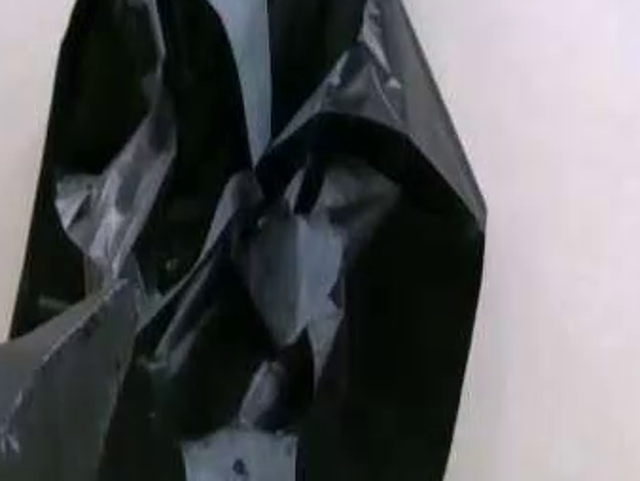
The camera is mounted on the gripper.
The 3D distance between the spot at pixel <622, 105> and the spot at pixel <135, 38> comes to 32.0 centimetres.
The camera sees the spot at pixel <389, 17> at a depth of 38.5 centimetres.
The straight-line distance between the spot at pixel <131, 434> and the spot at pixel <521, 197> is 31.2 centimetres.
